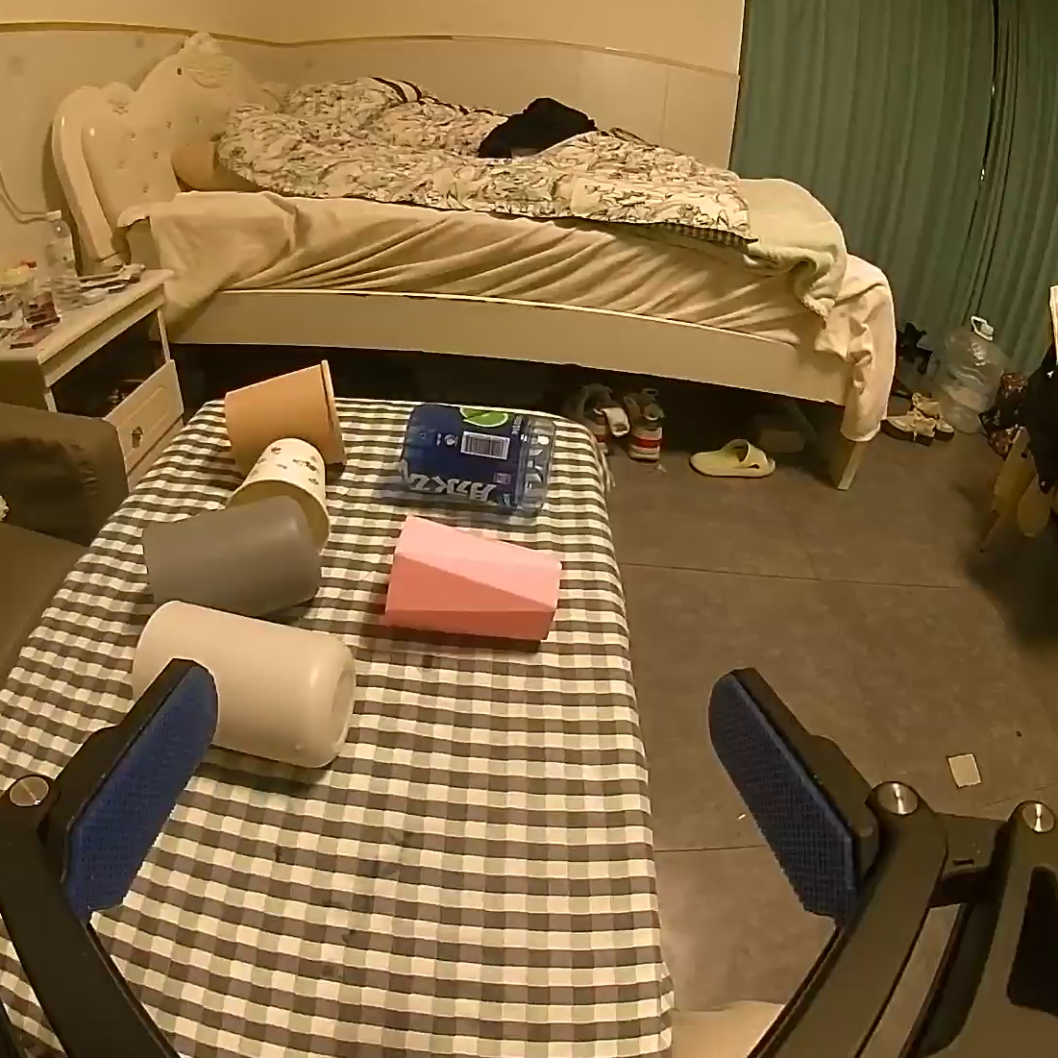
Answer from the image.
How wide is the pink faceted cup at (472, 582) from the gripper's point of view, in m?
Around 0.060 meters
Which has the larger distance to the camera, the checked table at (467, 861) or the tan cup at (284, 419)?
The tan cup
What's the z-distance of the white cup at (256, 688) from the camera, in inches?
Around 9.9 inches
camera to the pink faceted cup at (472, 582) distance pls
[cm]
Around 32.9 centimeters
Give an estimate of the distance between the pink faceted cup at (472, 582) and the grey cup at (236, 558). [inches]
Around 5.4 inches
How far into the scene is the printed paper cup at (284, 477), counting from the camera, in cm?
Around 36.9 centimeters
